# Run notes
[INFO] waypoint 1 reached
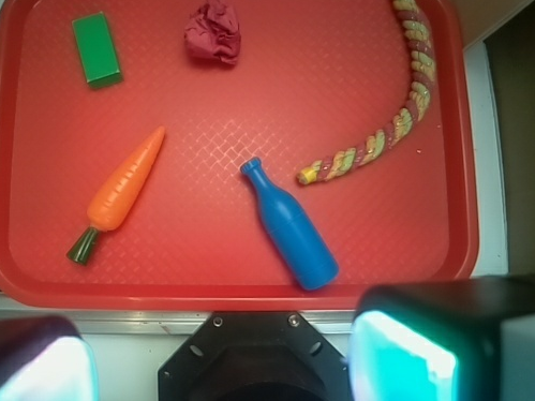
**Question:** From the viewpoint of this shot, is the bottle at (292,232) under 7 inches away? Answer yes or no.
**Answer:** no

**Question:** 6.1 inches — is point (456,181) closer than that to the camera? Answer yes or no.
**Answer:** no

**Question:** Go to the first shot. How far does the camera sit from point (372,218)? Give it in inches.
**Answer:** 12.8

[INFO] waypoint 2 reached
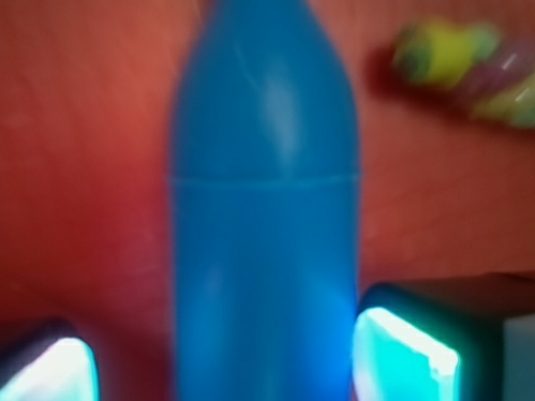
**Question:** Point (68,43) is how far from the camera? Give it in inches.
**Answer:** 3.4

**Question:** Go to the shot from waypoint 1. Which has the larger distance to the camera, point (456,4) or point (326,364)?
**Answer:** point (456,4)

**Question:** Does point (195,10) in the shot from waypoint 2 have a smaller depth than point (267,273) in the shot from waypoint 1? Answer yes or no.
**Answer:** yes

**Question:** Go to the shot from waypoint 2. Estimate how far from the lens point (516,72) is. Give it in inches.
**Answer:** 3.8

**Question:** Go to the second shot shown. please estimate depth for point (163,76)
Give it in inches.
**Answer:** 3.6

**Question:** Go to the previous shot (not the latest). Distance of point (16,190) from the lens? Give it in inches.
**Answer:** 11.6

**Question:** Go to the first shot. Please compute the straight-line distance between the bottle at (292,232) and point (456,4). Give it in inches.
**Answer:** 10.9

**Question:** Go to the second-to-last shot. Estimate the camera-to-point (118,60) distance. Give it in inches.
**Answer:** 12.6

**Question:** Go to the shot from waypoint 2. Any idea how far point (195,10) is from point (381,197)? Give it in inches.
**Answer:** 2.9

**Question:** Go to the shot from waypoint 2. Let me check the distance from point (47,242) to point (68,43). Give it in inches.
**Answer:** 2.1

